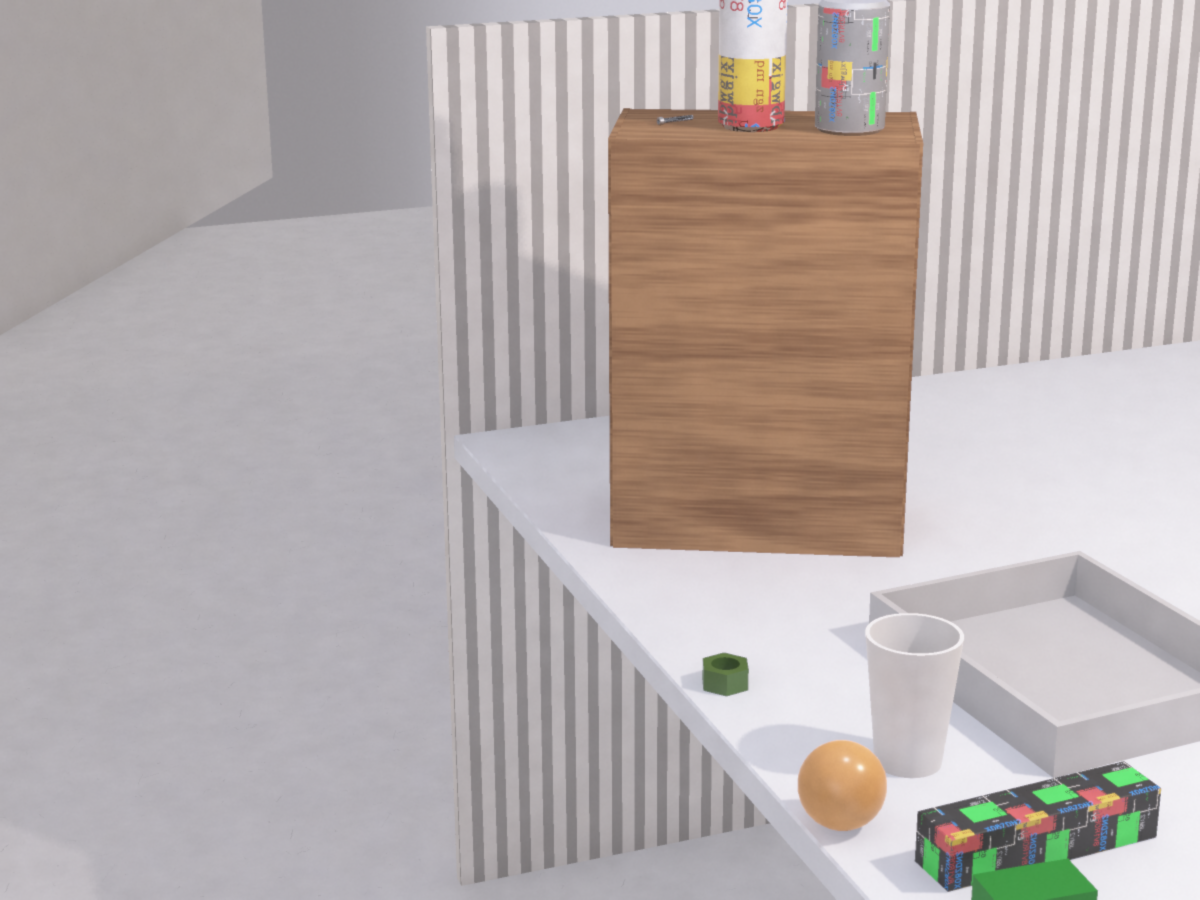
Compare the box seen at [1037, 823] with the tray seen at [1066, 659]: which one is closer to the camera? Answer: box
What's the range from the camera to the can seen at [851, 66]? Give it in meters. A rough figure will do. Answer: 1.9
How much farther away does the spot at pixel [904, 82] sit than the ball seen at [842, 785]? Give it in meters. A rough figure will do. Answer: 0.9
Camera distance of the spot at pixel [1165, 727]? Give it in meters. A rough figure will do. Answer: 1.6
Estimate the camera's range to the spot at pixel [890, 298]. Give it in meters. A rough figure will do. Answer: 1.9
